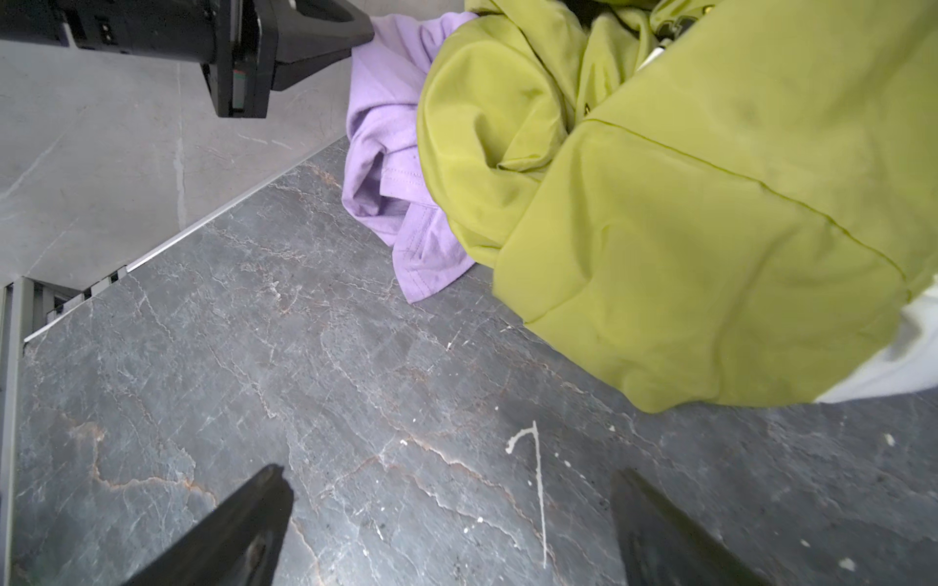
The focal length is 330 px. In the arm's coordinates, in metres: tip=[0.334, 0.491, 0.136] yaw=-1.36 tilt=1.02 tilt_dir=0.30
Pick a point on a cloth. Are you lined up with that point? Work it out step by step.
Cloth: at (386, 196)
Going straight down, the gripper lands at: (476, 491)
Offset right in the image ≈ -0.057 m
Offset up in the image ≈ 0.186 m
Image right, in the arm's axes = (cos(yaw), sin(yaw)) = (cos(-1.36), sin(-1.36)) = (0.209, -0.978)
Image up, in the arm's axes = (-sin(yaw), cos(yaw)) = (0.978, 0.209)
Move = offset right * image right + offset up * image up = -0.057 * (0.209, -0.978) + 0.186 * (0.978, 0.209) = (0.170, 0.095) m
New position = tip + move = (0.334, 0.491) + (0.170, 0.095) = (0.504, 0.586) m
Length of the move = sqrt(0.170^2 + 0.095^2) = 0.195 m
Lined up (within 0.02 m)? 0.195 >= 0.02, so no
